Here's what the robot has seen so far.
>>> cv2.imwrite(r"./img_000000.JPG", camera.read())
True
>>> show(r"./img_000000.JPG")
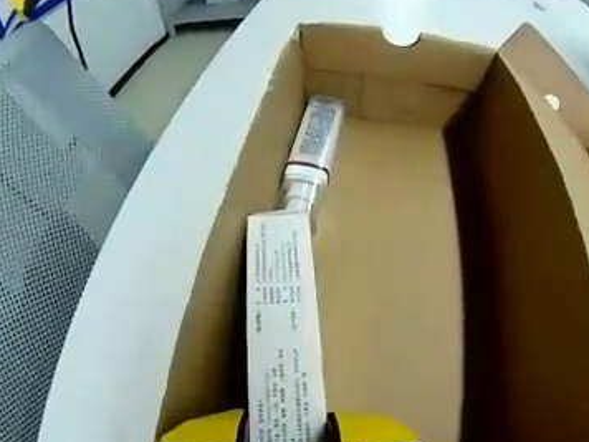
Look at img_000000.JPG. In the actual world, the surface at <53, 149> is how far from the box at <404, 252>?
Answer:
10.7 inches or so.
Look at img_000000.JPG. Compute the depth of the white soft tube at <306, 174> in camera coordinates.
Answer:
The camera is 8.5 inches from the white soft tube at <306, 174>.
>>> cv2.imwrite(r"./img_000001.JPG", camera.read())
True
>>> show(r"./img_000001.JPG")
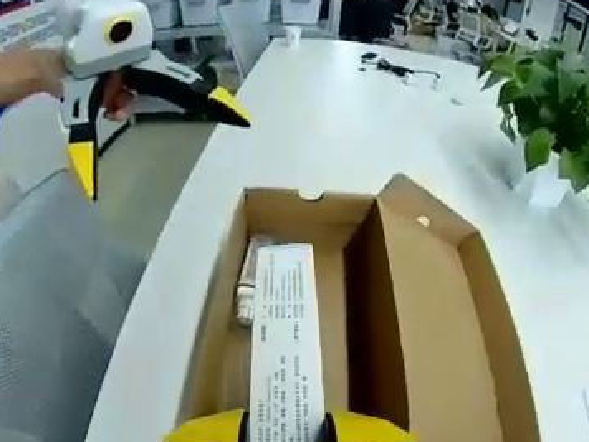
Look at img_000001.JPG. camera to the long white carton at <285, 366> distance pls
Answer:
It's 4.9 inches away.
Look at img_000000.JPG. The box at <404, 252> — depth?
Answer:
8.3 inches from the camera.
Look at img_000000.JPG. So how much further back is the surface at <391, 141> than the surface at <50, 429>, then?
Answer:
My estimate is 4.8 inches.
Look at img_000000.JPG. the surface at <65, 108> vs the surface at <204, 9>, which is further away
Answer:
The surface at <204, 9> is deeper.
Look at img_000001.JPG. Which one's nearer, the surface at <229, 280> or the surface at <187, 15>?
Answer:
Closer: the surface at <229, 280>
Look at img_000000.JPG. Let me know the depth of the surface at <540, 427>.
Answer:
Roughly 4.0 inches from the viewpoint.
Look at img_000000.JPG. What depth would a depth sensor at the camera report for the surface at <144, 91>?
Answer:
68.6 inches, roughly.
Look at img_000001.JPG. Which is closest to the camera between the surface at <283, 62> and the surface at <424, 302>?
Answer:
The surface at <424, 302>, by the look of it.
